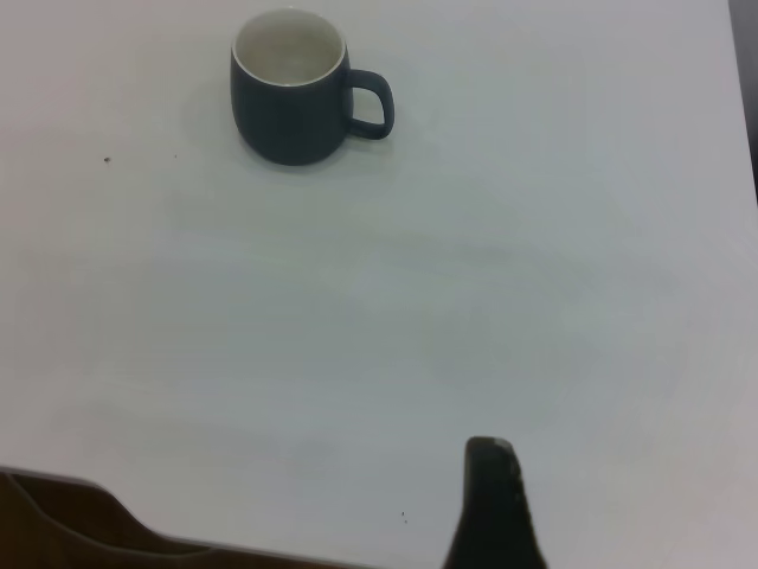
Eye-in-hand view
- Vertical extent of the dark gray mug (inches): 3.2
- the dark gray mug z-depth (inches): 22.4
